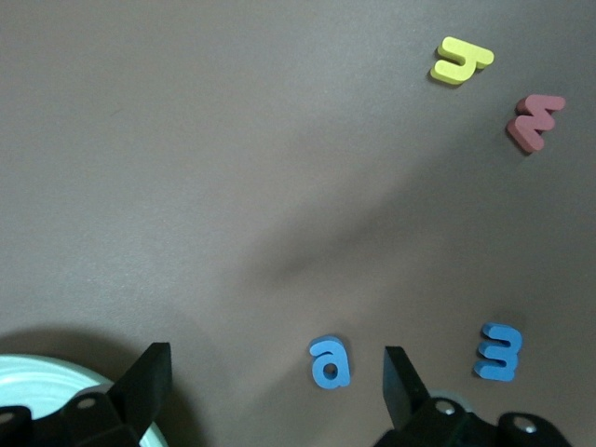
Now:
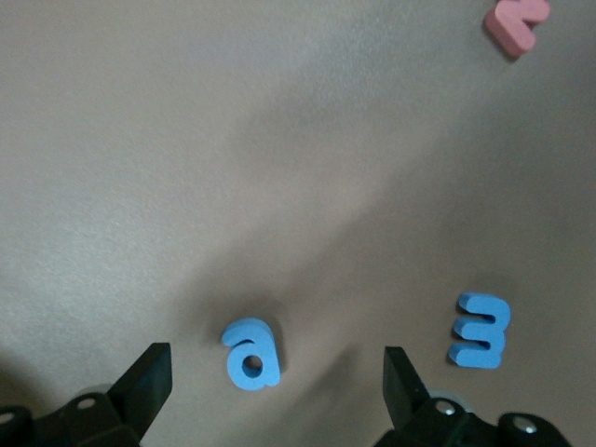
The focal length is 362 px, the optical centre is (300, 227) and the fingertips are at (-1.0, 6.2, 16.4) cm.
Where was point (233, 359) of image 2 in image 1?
[316, 365]
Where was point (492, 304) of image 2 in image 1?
[508, 333]
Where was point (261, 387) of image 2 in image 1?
[335, 387]
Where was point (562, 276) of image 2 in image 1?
[563, 313]
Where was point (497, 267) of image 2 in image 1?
[512, 305]
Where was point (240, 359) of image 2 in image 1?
[322, 366]
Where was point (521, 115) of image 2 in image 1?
[533, 194]
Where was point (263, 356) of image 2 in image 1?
[338, 364]
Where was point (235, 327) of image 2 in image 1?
[319, 342]
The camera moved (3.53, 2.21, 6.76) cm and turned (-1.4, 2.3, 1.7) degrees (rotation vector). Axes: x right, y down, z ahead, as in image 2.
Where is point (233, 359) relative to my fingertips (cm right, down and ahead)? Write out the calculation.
Match in image 1: (316, 365)
Lens distortion: small
With the camera's turn undone = (316, 365) rotated by (1.4, -2.3, -1.7) degrees = (305, 354)
Parallax in x = 305 - 233 = 72 px
Pixels from centre = 305 - 300 = 5 px
Depth = (focal length * move right - pixels from centre * move ahead) / parallax = (362 * 3.53 - 5 * 6.76) / 72 = (1277.86 - 33.8) / 72 = 1244.06 / 72 = 17.3 cm
Right of the camera = (x - centre x) * depth / focal length = (233 - 300) * 17.3 / 362 = -3.2 cm
Down from the camera = (y - centre y) * depth / focal length = (359 - 227) * 17.3 / 362 = 6.3 cm
From the fingertips = (right, down, depth) - fingertips = (-3.2, 6.3, 17.3) - (-1.0, 6.2, 16.4) = (-2.2, 0.1, 0.9) cm
Between the fingers? maybe
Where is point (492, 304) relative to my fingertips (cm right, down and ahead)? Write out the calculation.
Match in image 1: (508, 333)
Lens distortion: small
With the camera's turn undone = (508, 333) rotated by (1.4, -2.3, -1.7) degrees = (491, 315)
Parallax in y = 315 - 304 = 11 px
Pixels from centre = 315 - 227 = 88 px
Depth = (focal length * move down - pixels from centre * move ahead) / parallax = (362 * 2.21 - 88 * 6.76) / 11 = (800.02 - 594.88) / 11 = 205.14 / 11 = 18.6 cm
Right of the camera = (x - centre x) * depth / focal length = (492 - 300) * 18.6 / 362 = 9.9 cm
Down from the camera = (y - centre y) * depth / focal length = (304 - 227) * 18.6 / 362 = 4.0 cm
From the fingertips = (right, down, depth) - fingertips = (9.9, 4.0, 18.6) - (-1.0, 6.2, 16.4) = (10.9, -2.2, 2.2) cm
Between the fingers? no
